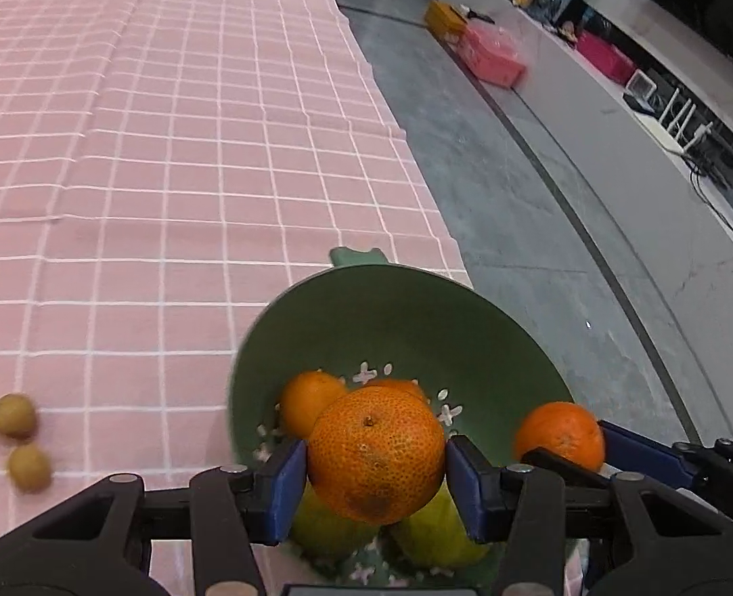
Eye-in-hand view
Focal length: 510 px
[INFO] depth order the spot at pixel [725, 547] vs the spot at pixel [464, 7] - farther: the spot at pixel [464, 7]
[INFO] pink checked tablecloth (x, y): [122, 147]
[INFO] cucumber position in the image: not visible
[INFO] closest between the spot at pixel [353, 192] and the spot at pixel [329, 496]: the spot at pixel [329, 496]
